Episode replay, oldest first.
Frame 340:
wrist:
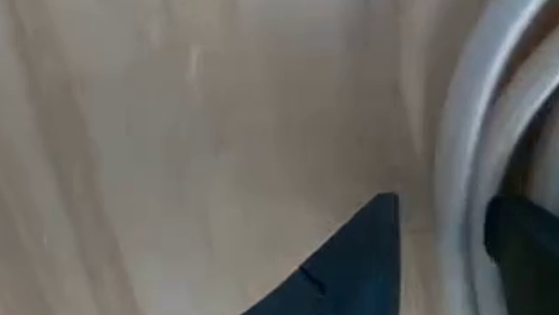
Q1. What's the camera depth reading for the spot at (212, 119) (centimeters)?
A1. 9.1 centimeters.

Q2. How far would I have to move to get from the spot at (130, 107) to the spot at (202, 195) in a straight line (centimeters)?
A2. 1.7 centimeters.

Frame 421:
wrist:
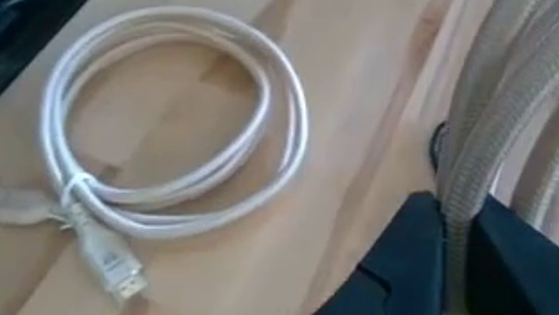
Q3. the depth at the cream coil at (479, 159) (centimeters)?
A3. 8.8 centimeters.

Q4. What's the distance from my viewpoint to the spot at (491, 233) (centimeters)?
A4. 8.2 centimeters.

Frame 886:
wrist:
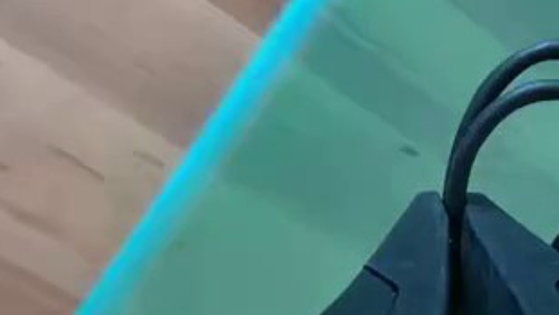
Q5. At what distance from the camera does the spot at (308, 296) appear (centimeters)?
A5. 20.6 centimeters.

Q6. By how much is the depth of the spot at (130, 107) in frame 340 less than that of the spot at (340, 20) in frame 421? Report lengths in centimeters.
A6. 30.0 centimeters.

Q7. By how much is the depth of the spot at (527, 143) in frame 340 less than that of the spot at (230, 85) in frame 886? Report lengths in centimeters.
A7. 10.6 centimeters.

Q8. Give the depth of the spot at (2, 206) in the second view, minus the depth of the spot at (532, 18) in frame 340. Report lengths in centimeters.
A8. 26.9 centimeters.

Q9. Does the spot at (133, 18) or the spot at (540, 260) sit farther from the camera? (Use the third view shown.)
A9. The spot at (133, 18).

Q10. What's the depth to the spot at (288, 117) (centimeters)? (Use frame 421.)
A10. 35.3 centimeters.

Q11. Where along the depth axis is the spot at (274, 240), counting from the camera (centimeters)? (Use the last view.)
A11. 20.2 centimeters.

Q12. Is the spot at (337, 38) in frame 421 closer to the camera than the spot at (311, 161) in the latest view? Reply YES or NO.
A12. NO.

